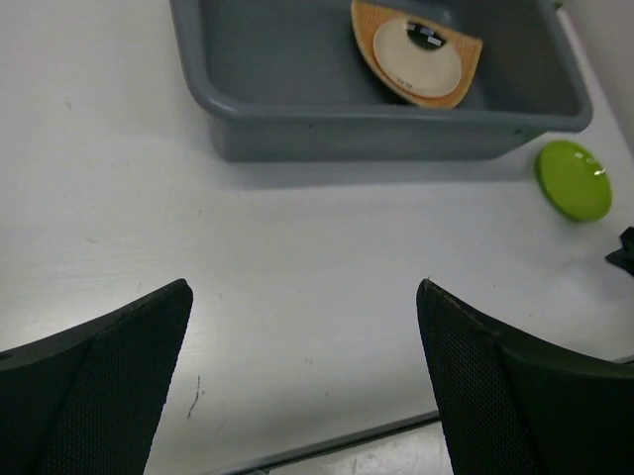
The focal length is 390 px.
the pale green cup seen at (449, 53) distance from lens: not in view
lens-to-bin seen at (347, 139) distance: 43.6 cm
